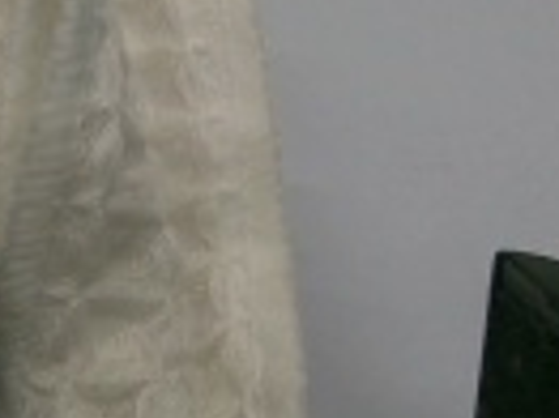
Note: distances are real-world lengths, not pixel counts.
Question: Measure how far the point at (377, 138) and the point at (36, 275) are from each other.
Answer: Roughly 103 millimetres

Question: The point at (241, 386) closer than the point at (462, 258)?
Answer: Yes

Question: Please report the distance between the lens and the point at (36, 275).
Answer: Roughly 99 millimetres

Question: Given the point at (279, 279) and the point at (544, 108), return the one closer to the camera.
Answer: The point at (279, 279)

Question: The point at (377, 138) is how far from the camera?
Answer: Roughly 189 millimetres

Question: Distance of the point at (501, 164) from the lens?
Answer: Roughly 192 millimetres

